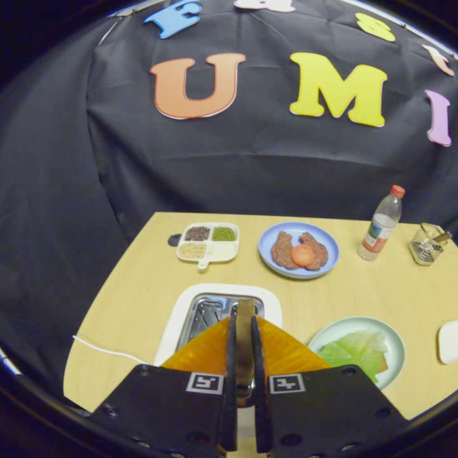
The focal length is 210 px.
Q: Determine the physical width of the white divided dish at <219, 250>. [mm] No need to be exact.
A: 155 millimetres
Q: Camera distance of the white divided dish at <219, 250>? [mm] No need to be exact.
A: 492 millimetres
